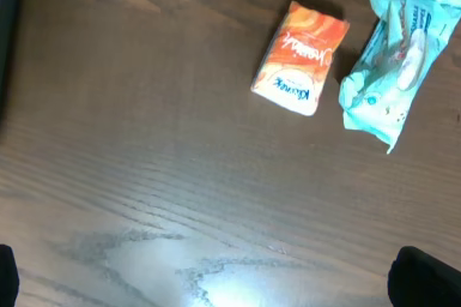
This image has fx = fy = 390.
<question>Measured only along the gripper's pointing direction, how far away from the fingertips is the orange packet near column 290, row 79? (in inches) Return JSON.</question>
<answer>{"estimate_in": 8.0}</answer>
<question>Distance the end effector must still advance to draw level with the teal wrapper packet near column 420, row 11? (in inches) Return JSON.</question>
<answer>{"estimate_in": 8.3}</answer>
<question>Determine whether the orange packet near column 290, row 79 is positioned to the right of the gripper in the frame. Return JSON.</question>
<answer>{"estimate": true}</answer>
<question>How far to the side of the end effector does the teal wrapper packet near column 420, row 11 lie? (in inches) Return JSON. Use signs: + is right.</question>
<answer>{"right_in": 6.1}</answer>
